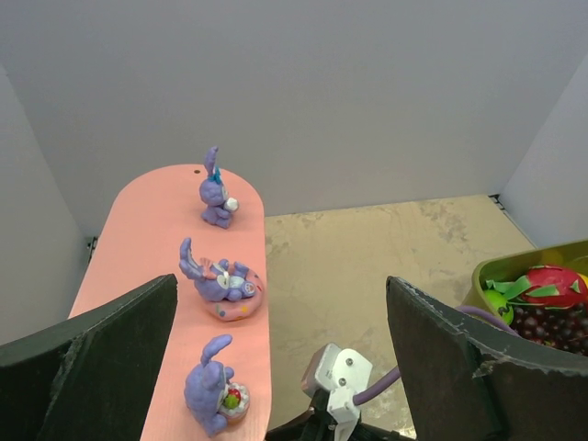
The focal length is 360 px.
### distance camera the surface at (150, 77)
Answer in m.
0.645 metres

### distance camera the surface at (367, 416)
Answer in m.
0.623 metres

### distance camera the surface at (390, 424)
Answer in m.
0.616 metres

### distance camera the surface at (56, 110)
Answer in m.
0.647 metres

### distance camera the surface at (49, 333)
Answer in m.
0.086 metres

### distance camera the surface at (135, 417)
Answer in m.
0.109 metres

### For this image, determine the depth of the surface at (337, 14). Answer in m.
0.643 metres

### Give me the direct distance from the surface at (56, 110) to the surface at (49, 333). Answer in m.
0.719 metres

